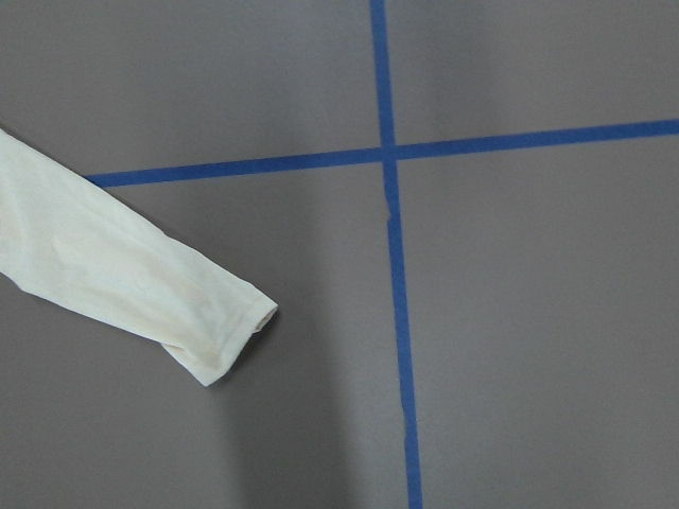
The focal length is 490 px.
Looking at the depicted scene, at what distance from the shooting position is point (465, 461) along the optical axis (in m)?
0.351

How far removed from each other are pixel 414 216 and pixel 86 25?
276 mm

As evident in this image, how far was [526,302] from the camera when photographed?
34.1 cm

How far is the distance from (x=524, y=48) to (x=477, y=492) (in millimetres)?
312

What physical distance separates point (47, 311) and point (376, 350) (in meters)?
0.251

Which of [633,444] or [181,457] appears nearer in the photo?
[633,444]

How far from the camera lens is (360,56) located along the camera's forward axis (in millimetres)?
340

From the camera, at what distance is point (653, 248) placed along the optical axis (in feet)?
1.085

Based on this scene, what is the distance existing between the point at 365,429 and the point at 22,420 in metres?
0.267

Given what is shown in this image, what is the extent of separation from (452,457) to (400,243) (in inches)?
6.25

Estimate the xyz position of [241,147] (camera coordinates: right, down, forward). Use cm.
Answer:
(-7.1, -7.5, 35.2)

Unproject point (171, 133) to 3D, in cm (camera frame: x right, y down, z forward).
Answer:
(-12.3, -8.7, 35.6)

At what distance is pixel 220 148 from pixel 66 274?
0.487ft

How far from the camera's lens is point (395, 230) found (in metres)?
0.345

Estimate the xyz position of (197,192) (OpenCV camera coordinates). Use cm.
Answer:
(-10.4, -4.4, 35.7)

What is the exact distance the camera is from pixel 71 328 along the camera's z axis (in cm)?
37.2

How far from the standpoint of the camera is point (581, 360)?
34.0cm

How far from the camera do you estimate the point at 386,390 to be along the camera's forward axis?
35.4 cm

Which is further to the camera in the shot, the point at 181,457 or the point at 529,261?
the point at 181,457

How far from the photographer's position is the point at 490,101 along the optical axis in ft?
1.094
